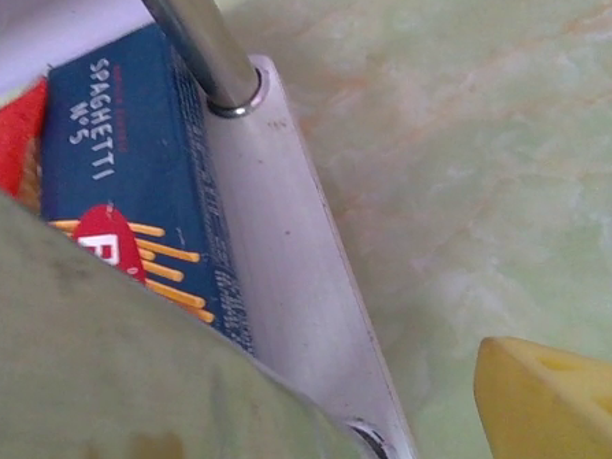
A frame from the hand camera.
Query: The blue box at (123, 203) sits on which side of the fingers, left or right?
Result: left
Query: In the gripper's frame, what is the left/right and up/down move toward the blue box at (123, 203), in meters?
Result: 0.049 metres left; 0.020 metres down
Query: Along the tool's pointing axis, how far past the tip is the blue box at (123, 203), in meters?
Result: about 0.096 metres
